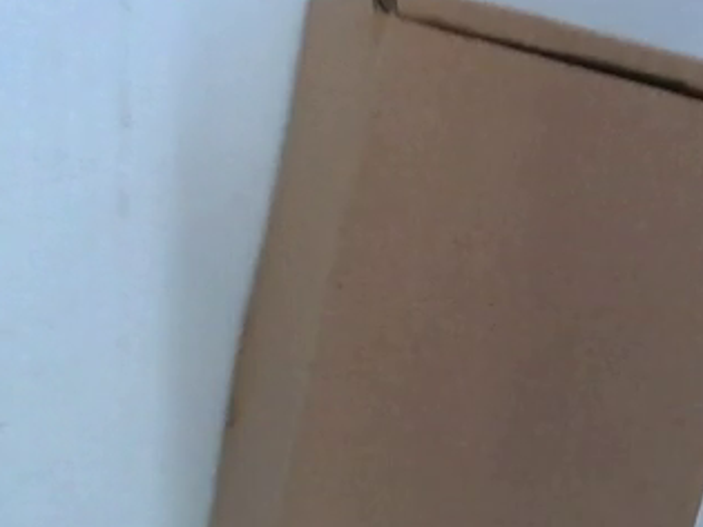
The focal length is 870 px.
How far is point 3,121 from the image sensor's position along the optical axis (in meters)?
0.17

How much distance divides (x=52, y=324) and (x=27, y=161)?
34 millimetres

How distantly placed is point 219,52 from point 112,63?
21mm

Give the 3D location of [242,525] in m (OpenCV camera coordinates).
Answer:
(-0.022, 0.054, 0.179)

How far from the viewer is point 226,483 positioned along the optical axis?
19.4 centimetres

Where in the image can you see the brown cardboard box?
(507, 391)

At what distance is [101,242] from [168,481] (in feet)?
0.19

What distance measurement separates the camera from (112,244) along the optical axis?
0.18m

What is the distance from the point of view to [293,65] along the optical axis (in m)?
0.19

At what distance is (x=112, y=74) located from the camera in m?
0.18

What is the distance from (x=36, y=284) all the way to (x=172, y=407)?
4.0 cm

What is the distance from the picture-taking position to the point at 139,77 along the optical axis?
0.588 feet

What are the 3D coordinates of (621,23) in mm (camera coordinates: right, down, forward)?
(66, -59, 211)

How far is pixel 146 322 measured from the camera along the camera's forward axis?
0.623 ft

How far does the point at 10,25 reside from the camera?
170 mm
